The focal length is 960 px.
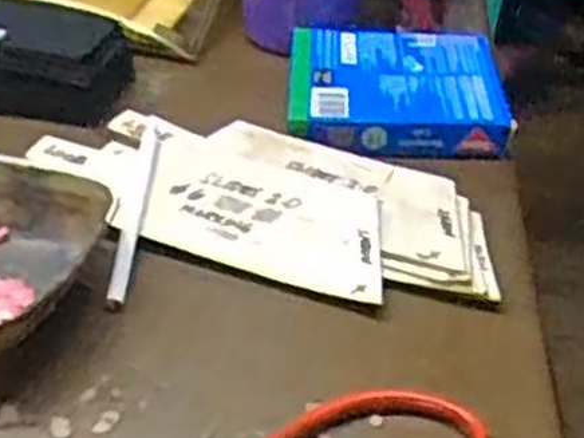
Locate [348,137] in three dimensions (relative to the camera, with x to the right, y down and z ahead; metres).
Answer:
(0.036, -0.051, 0.603)

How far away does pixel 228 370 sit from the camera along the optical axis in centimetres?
45.6

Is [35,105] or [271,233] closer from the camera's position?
[271,233]

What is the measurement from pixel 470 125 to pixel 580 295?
3.553 feet

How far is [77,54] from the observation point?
630mm

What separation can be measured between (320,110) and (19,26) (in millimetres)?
197

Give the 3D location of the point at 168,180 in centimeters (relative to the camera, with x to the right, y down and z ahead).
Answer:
(-6.7, -2.2, 55.3)

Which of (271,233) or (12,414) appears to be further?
(271,233)

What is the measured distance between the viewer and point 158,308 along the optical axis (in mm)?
492

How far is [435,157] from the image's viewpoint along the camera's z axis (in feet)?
1.984

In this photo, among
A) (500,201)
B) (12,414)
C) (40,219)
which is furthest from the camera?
(500,201)

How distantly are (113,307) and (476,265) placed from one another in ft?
0.599

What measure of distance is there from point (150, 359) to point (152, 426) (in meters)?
0.044

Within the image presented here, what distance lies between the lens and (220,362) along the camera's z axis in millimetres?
460

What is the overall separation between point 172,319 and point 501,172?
0.749ft

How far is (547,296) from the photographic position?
5.282 ft

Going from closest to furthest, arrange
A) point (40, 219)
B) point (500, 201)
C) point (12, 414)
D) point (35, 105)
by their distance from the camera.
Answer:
point (12, 414)
point (40, 219)
point (500, 201)
point (35, 105)

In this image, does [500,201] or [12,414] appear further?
[500,201]

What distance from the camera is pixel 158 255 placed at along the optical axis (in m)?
0.521

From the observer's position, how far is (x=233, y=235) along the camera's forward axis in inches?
20.72

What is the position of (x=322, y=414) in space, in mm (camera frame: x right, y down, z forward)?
(14, 84, 423)

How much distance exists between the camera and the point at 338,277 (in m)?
0.499

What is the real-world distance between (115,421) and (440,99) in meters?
0.305
